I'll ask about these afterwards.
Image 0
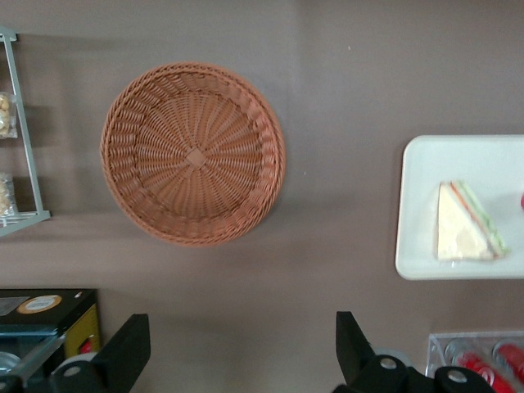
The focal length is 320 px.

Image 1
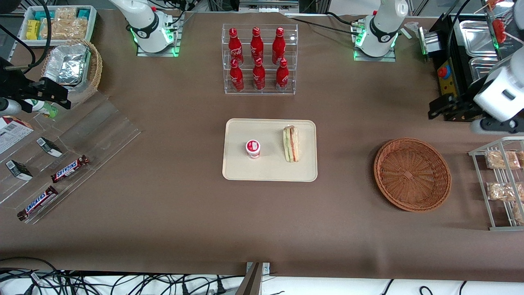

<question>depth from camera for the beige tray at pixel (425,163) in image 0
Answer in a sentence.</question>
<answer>The beige tray at pixel (425,163) in image 0 is at a depth of 565 millimetres.</answer>
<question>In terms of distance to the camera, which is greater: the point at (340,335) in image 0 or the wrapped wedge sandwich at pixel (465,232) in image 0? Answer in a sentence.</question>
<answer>As for the point at (340,335) in image 0 and the wrapped wedge sandwich at pixel (465,232) in image 0, the farther away is the wrapped wedge sandwich at pixel (465,232) in image 0.</answer>
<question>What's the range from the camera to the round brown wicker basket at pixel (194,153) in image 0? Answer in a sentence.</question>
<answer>The estimated depth of the round brown wicker basket at pixel (194,153) in image 0 from the camera is 550 millimetres.</answer>
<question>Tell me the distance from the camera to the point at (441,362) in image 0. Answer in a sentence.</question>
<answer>The depth of the point at (441,362) in image 0 is 628 millimetres.</answer>
